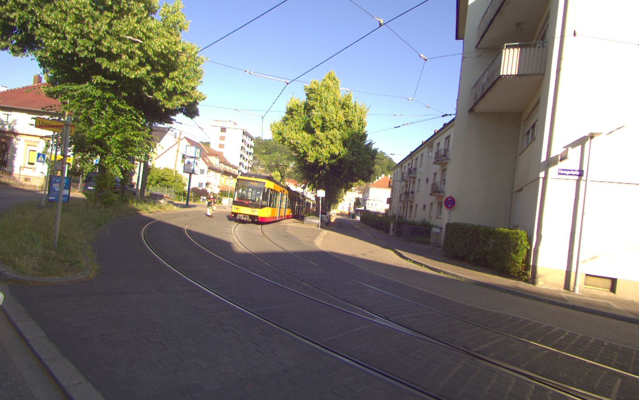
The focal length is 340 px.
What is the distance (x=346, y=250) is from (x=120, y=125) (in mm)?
11812

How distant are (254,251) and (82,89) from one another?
1066 cm

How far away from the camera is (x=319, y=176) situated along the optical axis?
3271 cm

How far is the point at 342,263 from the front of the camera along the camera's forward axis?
33.5ft

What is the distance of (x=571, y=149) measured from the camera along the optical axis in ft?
32.4

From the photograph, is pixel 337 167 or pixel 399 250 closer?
pixel 399 250

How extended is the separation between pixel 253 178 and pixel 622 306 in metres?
19.1

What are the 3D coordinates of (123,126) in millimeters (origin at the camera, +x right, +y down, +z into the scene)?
(-9267, -3339, 16097)

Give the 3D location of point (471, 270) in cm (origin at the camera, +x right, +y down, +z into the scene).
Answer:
(568, 251, 1247)

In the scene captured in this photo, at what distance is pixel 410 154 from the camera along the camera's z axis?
44.9 meters

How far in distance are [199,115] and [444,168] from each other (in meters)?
21.1

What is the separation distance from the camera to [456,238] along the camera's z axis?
14.8m

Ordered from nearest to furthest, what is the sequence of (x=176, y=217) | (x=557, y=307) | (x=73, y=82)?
(x=557, y=307)
(x=73, y=82)
(x=176, y=217)

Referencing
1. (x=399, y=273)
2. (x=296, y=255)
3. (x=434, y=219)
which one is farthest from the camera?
(x=434, y=219)

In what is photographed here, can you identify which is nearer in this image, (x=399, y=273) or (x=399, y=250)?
(x=399, y=273)

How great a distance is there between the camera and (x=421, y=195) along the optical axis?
126ft

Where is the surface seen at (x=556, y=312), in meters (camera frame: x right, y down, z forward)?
(5.27, 2.41, 7.43)

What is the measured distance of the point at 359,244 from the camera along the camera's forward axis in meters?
18.9

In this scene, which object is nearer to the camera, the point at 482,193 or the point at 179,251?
the point at 179,251

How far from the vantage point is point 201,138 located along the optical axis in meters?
29.3

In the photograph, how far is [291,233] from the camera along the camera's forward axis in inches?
750

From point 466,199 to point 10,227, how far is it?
52.9ft

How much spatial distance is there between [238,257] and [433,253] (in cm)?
1190
